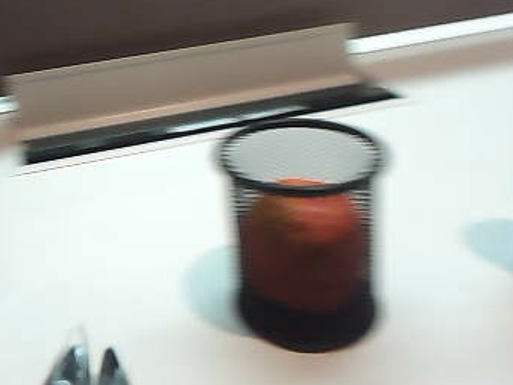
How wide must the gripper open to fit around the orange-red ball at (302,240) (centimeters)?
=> 6.1 cm
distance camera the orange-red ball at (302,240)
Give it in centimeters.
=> 35.0 cm
